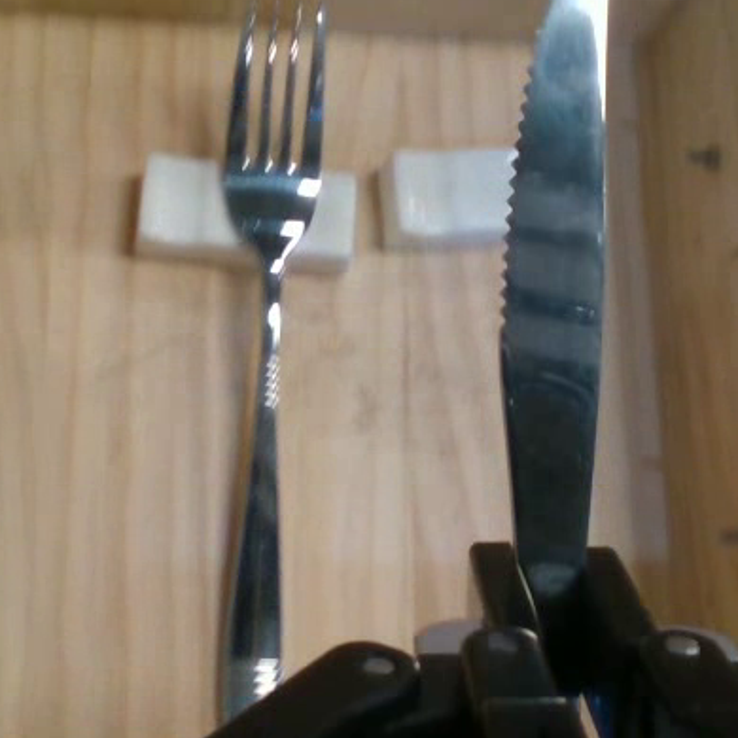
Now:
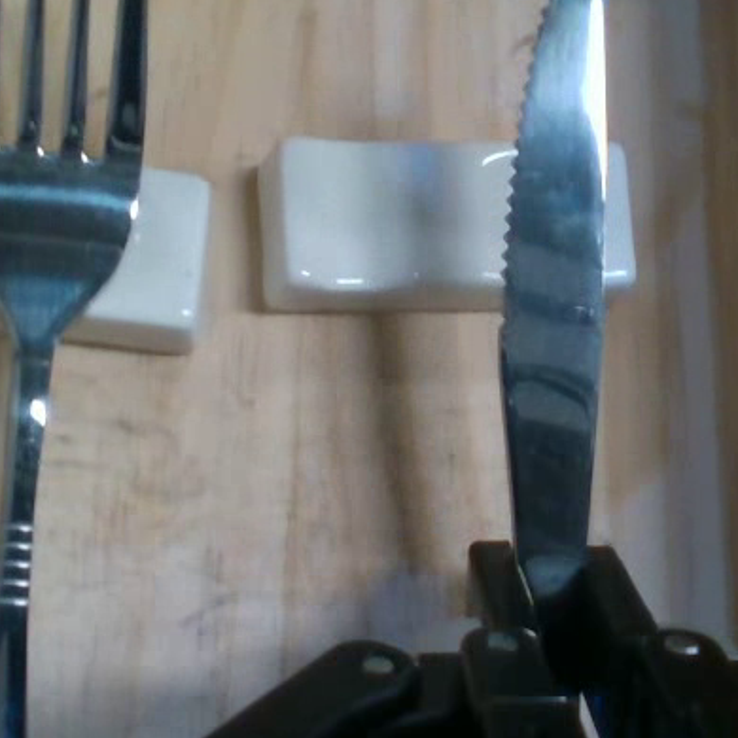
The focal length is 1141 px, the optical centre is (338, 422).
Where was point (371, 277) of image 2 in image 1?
[445, 228]
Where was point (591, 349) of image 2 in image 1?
moved
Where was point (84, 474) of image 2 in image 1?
[293, 345]
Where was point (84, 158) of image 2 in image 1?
[290, 169]
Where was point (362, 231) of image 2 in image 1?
[439, 202]
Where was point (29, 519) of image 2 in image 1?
[270, 361]
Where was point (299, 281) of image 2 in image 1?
[406, 231]
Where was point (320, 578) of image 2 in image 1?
[424, 397]
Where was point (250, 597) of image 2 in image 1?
[386, 407]
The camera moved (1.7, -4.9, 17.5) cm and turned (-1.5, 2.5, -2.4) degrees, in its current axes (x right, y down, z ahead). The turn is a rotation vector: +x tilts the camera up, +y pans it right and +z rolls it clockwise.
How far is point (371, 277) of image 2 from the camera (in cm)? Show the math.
In image 1: (445, 228)
Lens distortion: small
Corrected for the turn = (445, 228) rotated by (1.5, -2.5, 2.4) degrees = (404, 201)
Parallax in y = 201 - 277 = -76 px
Pixels from centre = 201 - 422 = -221 px
Depth = (focal length * move down - pixels from centre * move ahead) / parallax = (1141 * (-4.9) - (-221) * 17.5) / (-76) = (-5590.9 - (-3867.5)) / (-76) = -1723.4 / (-76) = 22.7 cm
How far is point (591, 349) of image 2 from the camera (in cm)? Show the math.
In image 1: it moved, so can't triangulate
Estimated depth ~ 17.0 cm
